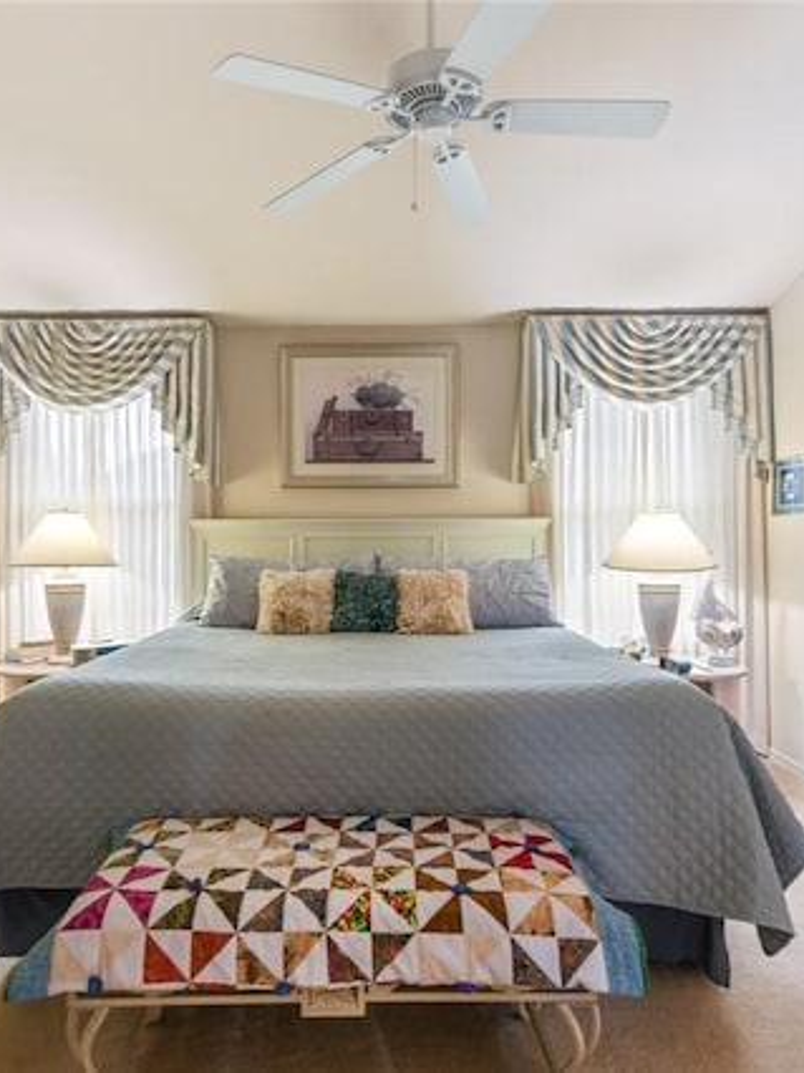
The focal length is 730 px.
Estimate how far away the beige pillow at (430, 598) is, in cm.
329.4
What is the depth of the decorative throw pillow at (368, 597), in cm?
332.0
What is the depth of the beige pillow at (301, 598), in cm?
328.7
